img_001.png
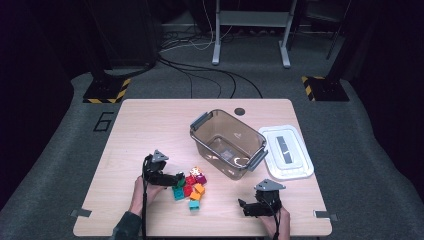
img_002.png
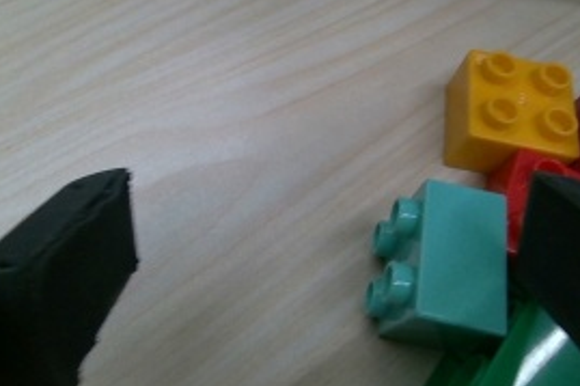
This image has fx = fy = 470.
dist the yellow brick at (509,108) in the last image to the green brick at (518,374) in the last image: 72 millimeters
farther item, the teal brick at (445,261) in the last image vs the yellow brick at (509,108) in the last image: The yellow brick
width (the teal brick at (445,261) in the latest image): 26 millimeters
